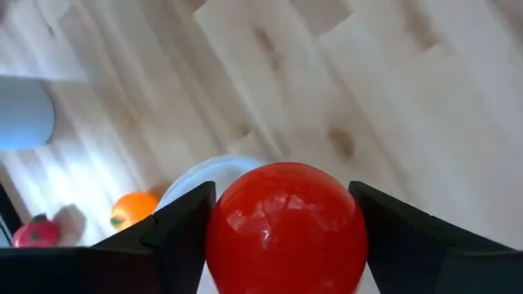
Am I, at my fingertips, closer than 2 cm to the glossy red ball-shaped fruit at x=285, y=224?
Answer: no
